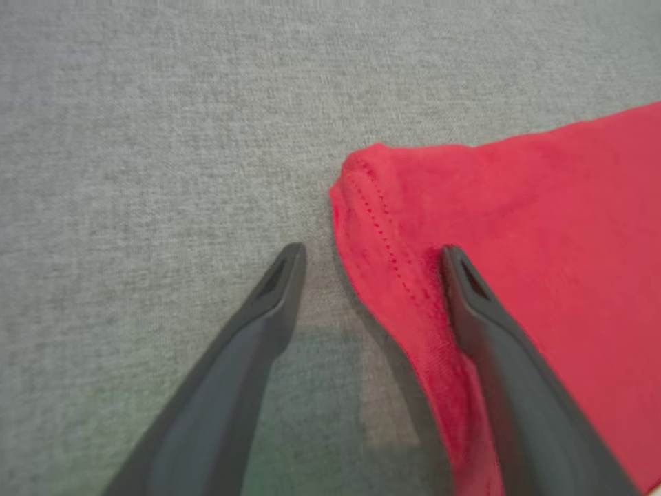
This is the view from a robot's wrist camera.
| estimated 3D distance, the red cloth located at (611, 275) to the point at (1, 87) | 0.207 m. |
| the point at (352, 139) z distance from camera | 0.113 m. |
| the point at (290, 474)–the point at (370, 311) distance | 0.044 m. |
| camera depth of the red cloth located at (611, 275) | 0.111 m. |
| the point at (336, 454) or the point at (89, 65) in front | The point at (336, 454). |
